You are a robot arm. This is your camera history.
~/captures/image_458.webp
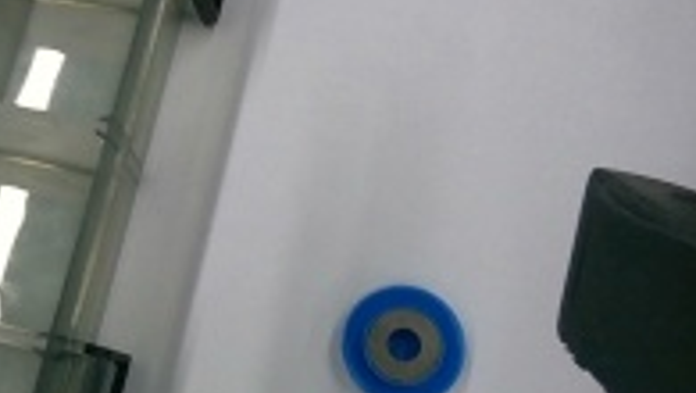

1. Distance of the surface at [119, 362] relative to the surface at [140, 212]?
43 mm
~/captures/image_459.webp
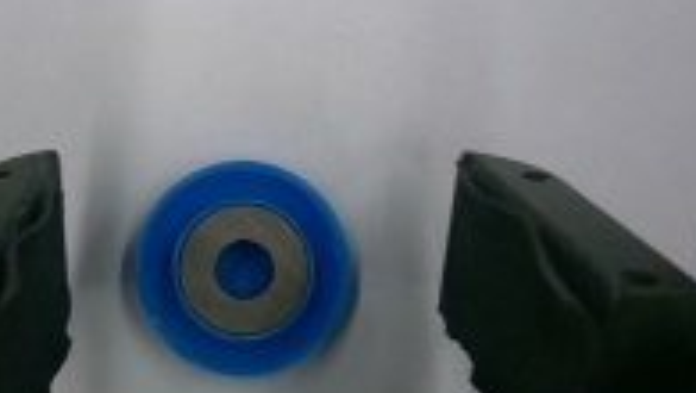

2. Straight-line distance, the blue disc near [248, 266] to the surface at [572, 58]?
58 mm
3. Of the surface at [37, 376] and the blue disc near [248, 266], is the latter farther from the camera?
yep
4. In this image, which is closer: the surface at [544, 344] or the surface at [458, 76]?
the surface at [544, 344]
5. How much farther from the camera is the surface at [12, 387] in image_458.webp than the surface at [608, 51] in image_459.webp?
62 mm
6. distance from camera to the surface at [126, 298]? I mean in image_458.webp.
196 mm
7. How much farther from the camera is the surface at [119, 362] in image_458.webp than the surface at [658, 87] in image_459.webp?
53 mm
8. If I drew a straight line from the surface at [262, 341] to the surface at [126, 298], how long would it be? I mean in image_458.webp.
37 mm
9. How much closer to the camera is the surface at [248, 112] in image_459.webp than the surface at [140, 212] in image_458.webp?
89 mm
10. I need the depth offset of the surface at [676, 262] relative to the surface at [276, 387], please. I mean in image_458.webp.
-108 mm
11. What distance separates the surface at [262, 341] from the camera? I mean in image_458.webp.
196 mm
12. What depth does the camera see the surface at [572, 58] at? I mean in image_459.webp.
124 mm
